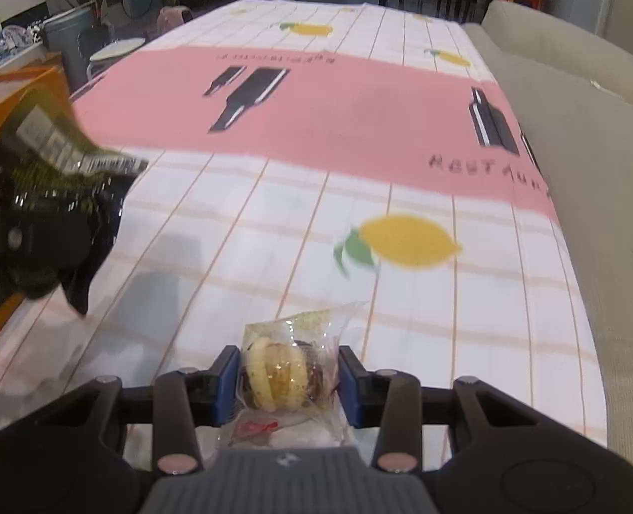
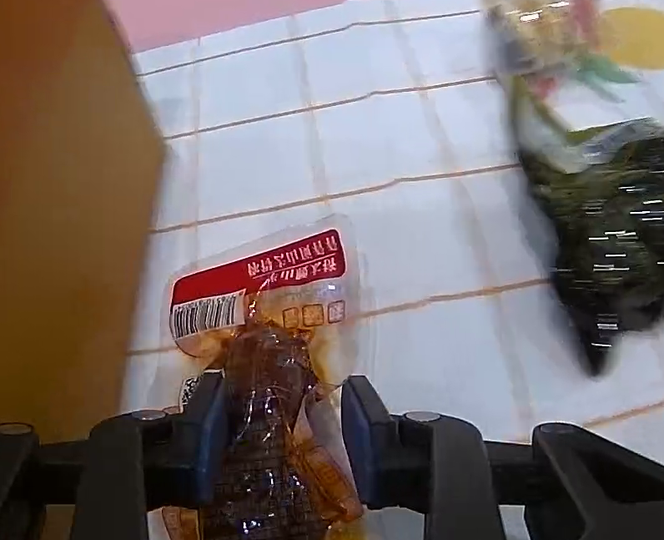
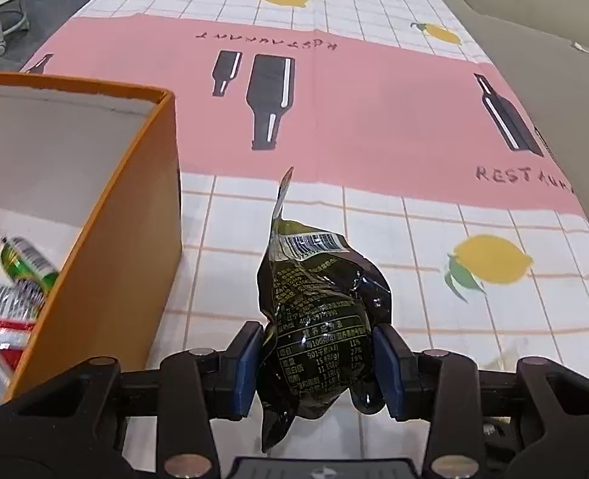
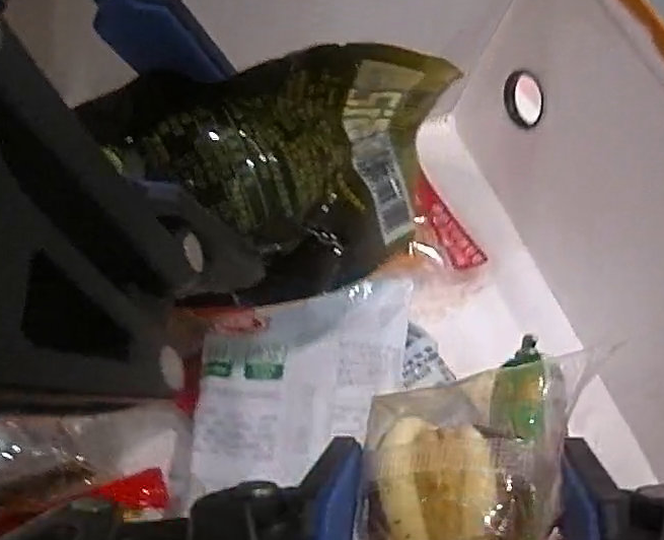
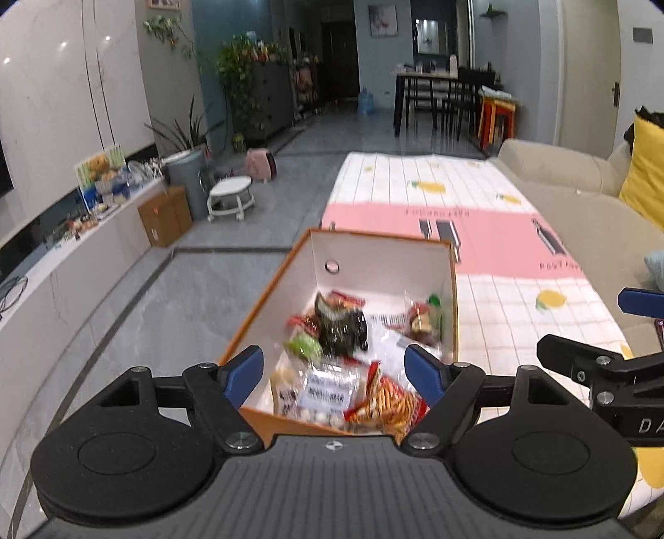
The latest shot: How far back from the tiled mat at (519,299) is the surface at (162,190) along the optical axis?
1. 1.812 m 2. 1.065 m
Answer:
2
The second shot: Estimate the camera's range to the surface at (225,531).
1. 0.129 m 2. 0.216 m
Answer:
1
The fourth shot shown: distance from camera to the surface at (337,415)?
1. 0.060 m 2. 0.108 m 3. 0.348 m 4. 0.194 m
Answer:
4
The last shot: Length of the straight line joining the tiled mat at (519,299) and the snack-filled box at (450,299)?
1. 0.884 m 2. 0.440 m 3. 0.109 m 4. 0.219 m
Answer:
4
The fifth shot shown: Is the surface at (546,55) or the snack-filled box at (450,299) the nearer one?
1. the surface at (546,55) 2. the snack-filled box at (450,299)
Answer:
2
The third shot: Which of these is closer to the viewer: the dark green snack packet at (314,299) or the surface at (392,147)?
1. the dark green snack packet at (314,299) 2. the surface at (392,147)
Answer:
1
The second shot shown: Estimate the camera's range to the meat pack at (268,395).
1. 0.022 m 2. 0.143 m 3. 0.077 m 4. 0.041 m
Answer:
2
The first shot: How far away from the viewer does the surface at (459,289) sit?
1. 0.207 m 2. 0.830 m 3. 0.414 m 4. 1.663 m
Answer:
1
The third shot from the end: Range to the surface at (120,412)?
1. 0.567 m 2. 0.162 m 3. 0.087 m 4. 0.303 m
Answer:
3
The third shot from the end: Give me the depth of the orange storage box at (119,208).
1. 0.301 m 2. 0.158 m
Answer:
2
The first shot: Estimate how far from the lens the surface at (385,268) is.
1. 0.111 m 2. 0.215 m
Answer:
2
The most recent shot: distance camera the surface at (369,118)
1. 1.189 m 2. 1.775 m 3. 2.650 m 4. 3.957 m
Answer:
4
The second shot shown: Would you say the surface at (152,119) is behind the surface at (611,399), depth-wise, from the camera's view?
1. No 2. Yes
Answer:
2
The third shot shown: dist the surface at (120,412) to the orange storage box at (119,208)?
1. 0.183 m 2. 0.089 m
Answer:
2
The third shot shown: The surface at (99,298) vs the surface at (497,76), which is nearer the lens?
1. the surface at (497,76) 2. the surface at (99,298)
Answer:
2
